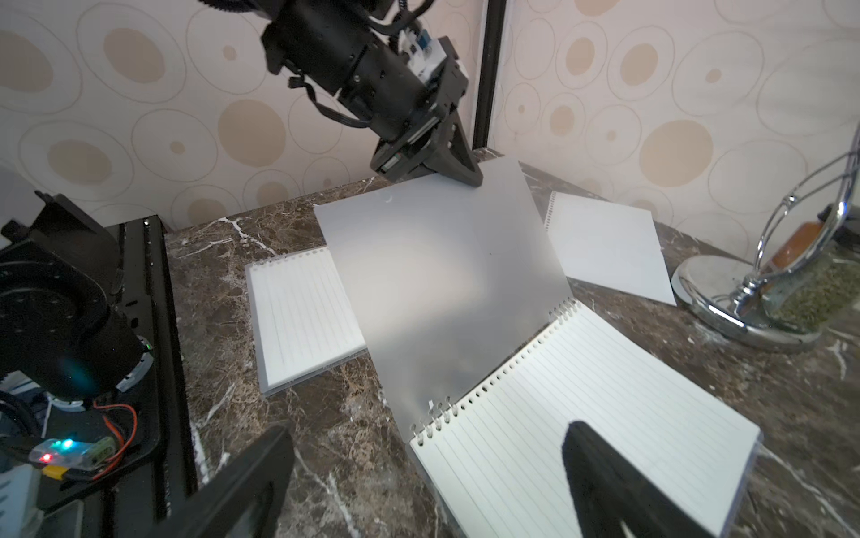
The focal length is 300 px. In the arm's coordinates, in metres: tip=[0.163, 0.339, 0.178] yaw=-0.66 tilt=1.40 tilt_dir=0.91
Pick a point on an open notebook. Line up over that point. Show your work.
Open notebook: at (604, 410)
Spot straight below the gripper: below the image
Error right in the image ≈ 0.164 m
Error up in the image ≈ 0.104 m
Image right, in the arm's axes = (cos(yaw), sin(yaw)) = (cos(-0.66), sin(-0.66)) = (0.790, -0.613)
Image up, in the arm's axes = (-sin(yaw), cos(yaw)) = (0.613, 0.790)
Move = error right × image right + error up × image up = 0.164 × (0.790, -0.613) + 0.104 × (0.613, 0.790) = (0.193, -0.018) m
New position = tip + move = (0.163, 0.339) + (0.193, -0.018) = (0.356, 0.321) m
Length of the move = √(0.193² + (-0.018)²) = 0.194 m
Lined up already (within 0.02 m)? 0.194 ≥ 0.02, so no
